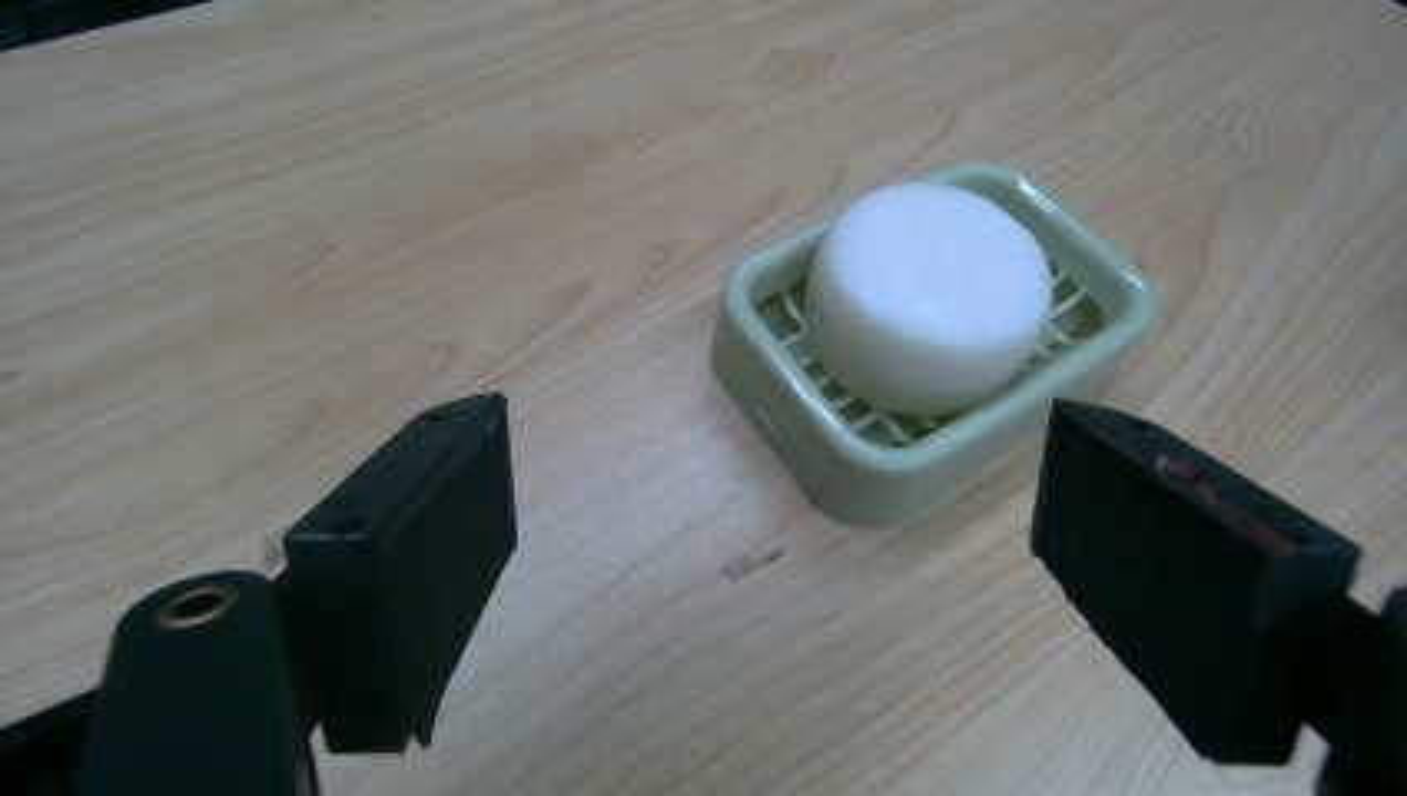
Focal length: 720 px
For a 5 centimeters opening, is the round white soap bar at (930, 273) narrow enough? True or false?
false
